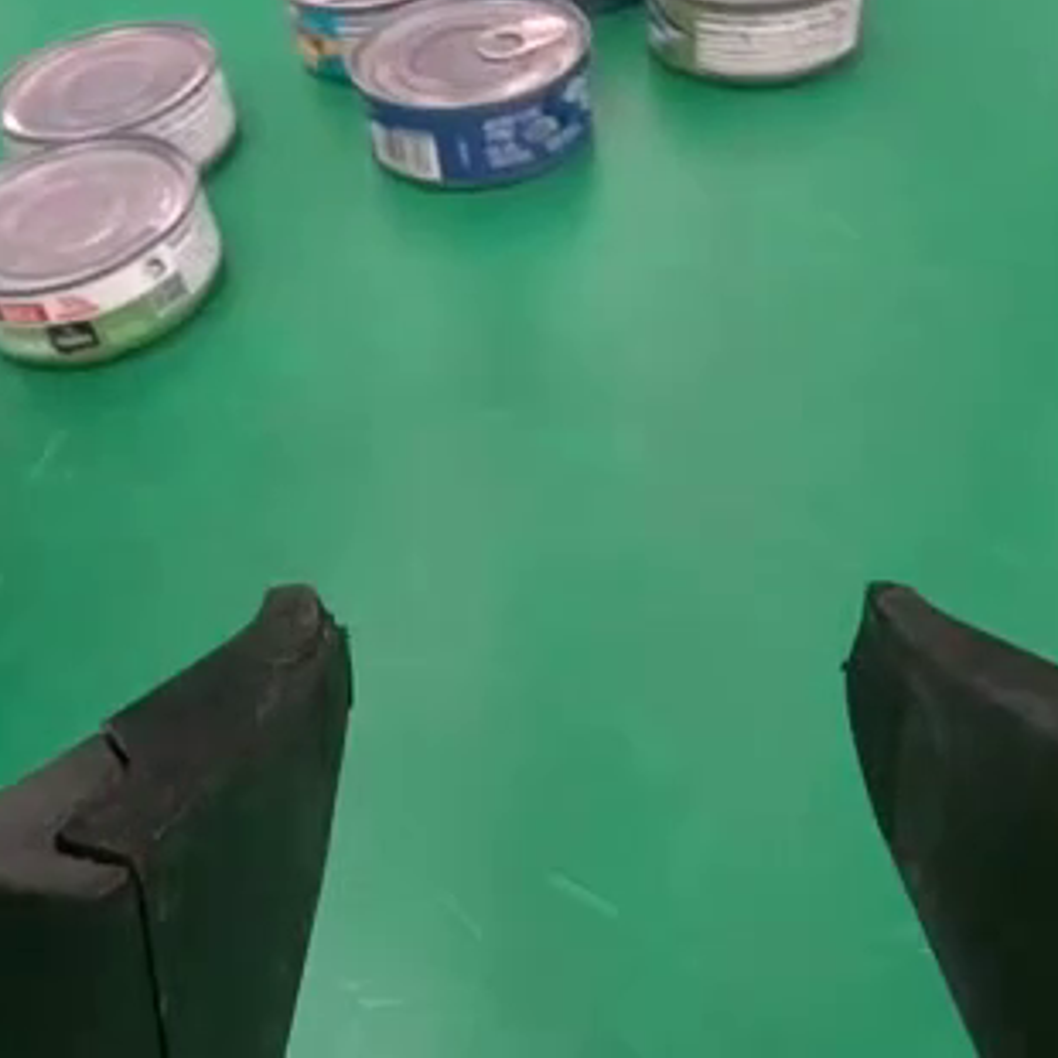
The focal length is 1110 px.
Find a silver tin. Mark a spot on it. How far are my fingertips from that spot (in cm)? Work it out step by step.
Where the fingertips would meet: at (594, 647), depth ≈ 11.0 cm
Silver tin: at (127, 80), depth ≈ 40.6 cm
Ahead = object depth - fingertip depth = 40.6 - 11.0 = 29.6 cm
Right of the fingertips ≈ -14.4 cm
Down from the fingertips ≈ -15.7 cm
Distance = √(ahead² + right² + down²) = √(29.6² + (-14.4)² + (-15.7)²) = 36.5 cm
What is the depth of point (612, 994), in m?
0.20
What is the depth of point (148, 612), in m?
0.28
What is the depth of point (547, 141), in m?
0.39
